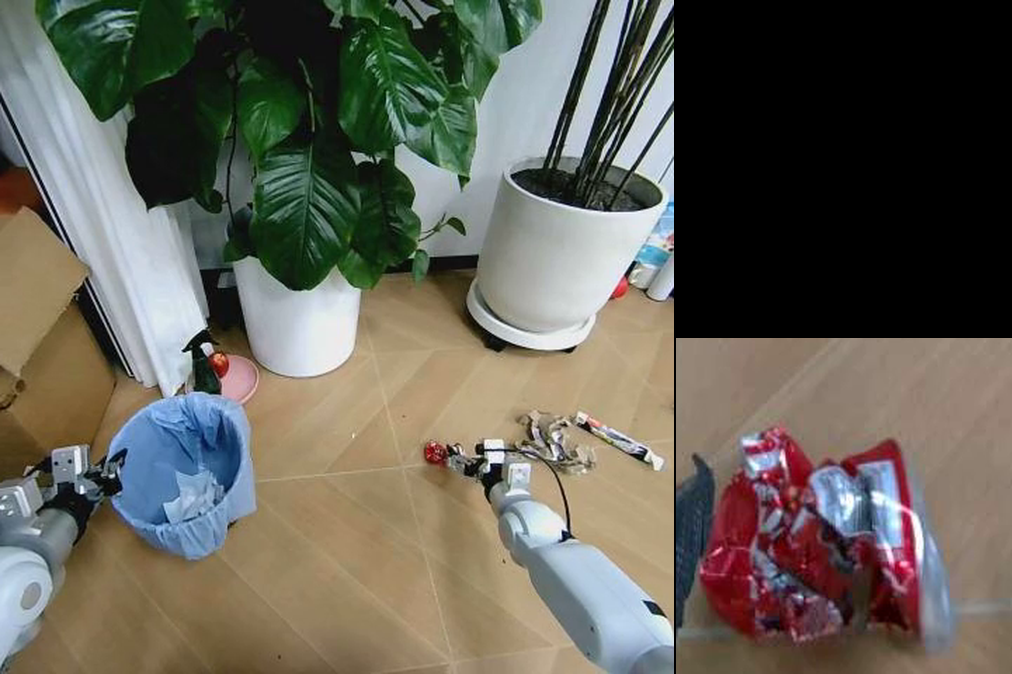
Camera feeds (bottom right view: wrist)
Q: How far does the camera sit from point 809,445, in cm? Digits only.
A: 22.8
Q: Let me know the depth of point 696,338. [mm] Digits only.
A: 264
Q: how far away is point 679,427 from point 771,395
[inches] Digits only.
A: 1.8
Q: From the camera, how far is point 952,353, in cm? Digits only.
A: 24.7
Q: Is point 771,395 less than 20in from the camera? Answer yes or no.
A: Yes
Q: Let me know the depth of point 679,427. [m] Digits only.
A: 0.239
